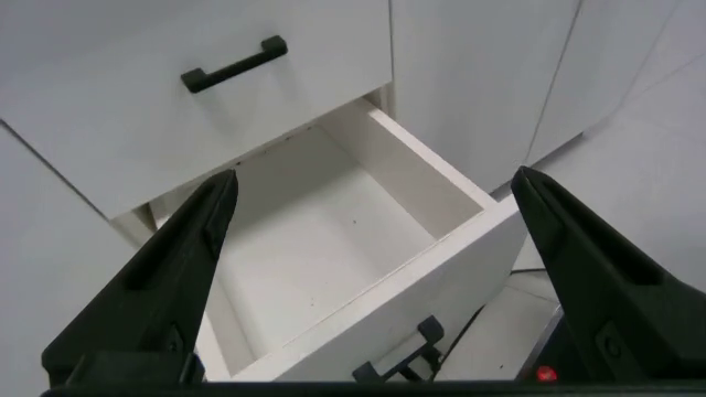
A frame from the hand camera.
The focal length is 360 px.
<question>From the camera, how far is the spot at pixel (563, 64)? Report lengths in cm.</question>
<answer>I'd say 69.5 centimeters.</answer>
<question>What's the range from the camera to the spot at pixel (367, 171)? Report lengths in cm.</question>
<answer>Somewhere near 61.9 centimeters.</answer>
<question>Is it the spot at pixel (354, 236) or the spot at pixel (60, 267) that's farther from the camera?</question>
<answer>The farther one is the spot at pixel (354, 236).</answer>
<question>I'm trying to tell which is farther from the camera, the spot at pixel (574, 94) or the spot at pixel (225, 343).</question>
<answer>My answer is the spot at pixel (574, 94).</answer>
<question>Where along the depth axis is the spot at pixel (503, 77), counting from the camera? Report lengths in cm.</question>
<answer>Its depth is about 61.5 centimeters.</answer>
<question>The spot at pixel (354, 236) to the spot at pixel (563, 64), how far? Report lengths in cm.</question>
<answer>Roughly 54.1 centimeters.</answer>
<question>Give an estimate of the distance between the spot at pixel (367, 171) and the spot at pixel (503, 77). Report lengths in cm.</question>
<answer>Looks like 28.3 centimeters.</answer>
